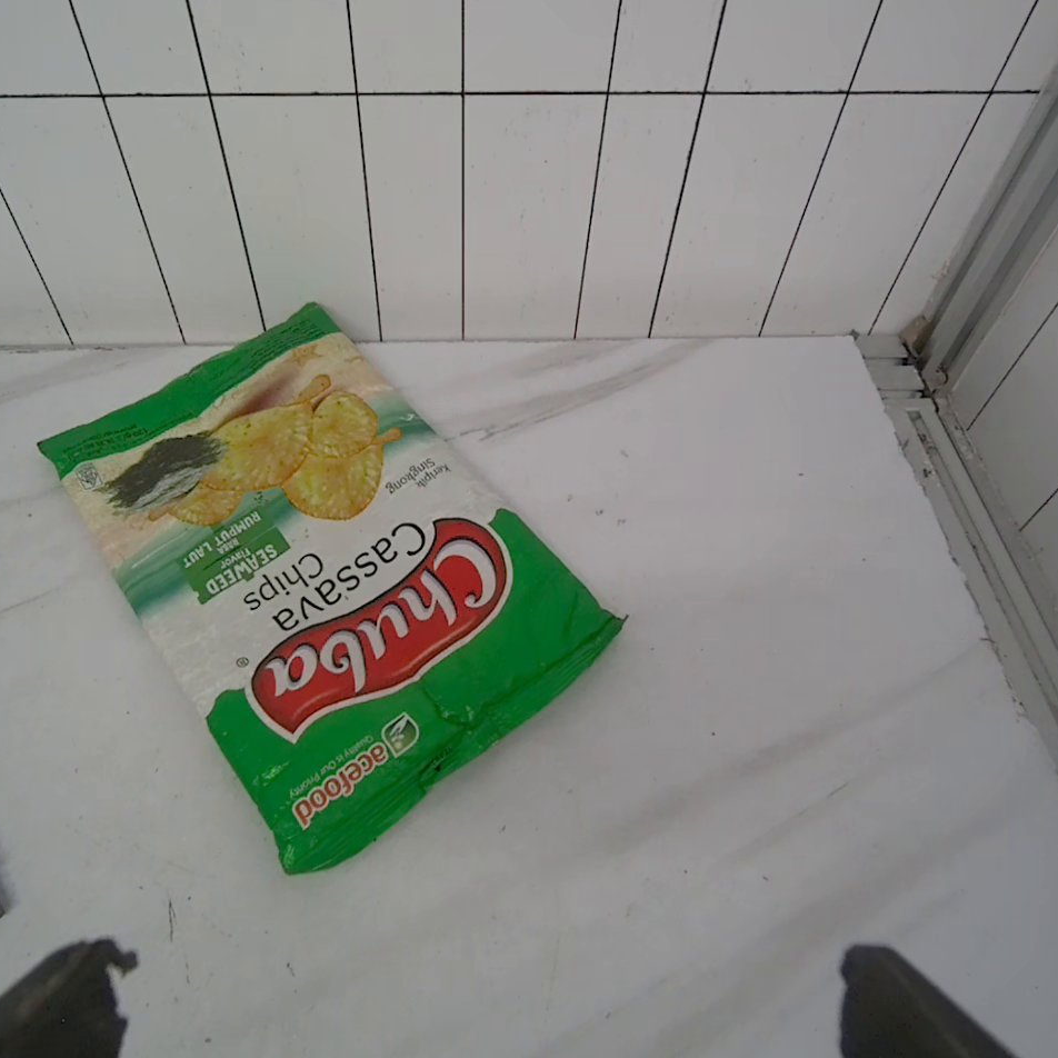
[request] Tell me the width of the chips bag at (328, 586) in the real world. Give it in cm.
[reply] Somewhere near 17.6 cm.
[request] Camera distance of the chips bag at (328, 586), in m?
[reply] Estimated at 0.369 m.
